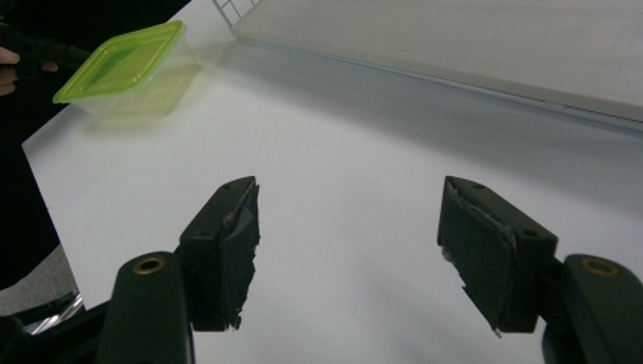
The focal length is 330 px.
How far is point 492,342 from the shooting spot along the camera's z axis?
14.0cm

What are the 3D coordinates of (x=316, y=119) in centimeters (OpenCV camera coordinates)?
(-0.4, -4.9, 26.0)

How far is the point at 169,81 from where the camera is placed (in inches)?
15.46

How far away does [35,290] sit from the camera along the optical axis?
1.35m

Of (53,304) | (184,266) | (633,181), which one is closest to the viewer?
(184,266)

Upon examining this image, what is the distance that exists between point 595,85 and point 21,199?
137.5 centimetres

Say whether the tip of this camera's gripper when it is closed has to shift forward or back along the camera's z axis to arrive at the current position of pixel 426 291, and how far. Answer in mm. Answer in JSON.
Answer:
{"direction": "forward", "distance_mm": 48}

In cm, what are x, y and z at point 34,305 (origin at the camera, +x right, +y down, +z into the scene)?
(-114.2, 49.4, 130.5)

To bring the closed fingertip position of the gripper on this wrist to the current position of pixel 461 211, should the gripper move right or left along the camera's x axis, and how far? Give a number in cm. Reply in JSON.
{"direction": "right", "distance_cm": 2.9}

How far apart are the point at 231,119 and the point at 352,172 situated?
0.14 meters

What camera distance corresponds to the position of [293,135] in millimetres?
259

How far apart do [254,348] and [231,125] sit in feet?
0.62

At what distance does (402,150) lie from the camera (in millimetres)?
211

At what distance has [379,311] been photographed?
6.45 inches

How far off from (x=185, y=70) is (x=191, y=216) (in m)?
0.22

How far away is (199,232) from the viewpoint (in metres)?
0.07

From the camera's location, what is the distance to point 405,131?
0.22 meters

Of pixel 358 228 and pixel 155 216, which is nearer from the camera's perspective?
pixel 358 228

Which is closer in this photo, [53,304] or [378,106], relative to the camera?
[378,106]

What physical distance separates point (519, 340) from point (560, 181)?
0.268 feet

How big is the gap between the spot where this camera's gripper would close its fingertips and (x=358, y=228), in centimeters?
8.5

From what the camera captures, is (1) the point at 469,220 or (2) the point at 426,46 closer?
(1) the point at 469,220

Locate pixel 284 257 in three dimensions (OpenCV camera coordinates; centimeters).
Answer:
(-2.2, 4.6, 20.2)

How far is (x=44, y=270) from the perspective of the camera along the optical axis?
140.5cm

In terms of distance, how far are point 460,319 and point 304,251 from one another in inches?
3.60

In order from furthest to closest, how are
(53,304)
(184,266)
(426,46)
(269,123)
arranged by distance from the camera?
(53,304)
(269,123)
(426,46)
(184,266)

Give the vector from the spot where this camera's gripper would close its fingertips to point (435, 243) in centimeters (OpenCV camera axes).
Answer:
(5.1, 2.6, 5.9)
